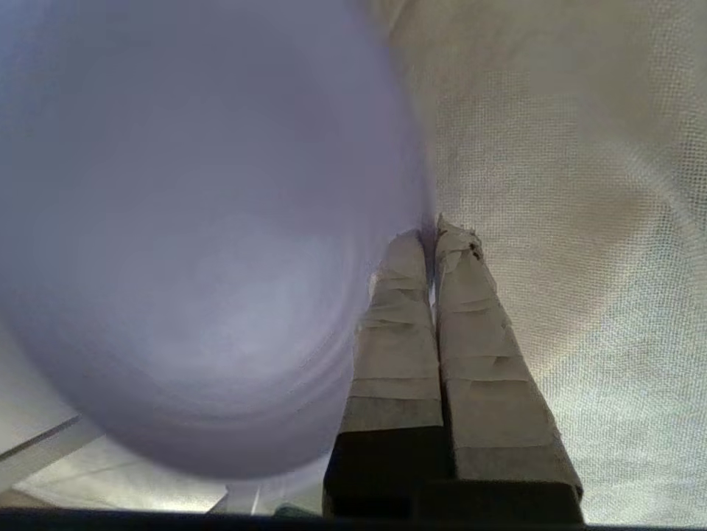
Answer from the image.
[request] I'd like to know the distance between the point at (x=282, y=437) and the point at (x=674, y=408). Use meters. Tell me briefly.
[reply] It's about 0.132 meters.
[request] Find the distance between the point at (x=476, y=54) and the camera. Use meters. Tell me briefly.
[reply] 0.118 meters.
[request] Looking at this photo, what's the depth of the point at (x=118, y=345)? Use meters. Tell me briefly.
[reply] Around 0.206 meters.
